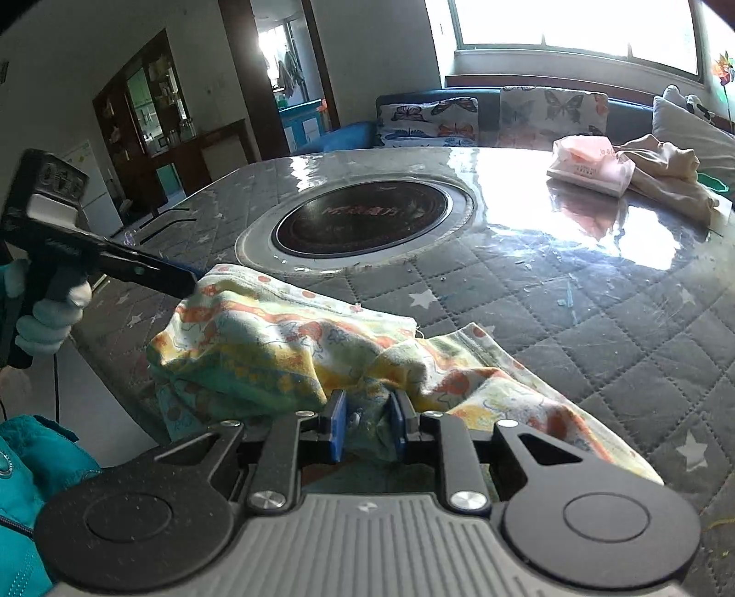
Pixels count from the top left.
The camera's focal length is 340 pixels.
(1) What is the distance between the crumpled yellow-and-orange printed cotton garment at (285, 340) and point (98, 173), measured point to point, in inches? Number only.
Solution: 200.0
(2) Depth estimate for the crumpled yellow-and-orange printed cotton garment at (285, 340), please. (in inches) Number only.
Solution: 6.6
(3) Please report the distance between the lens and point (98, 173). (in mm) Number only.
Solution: 3223
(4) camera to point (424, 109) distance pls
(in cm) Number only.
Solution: 168.5
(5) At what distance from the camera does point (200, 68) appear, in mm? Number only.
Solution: 2277
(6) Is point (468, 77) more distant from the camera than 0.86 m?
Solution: Yes
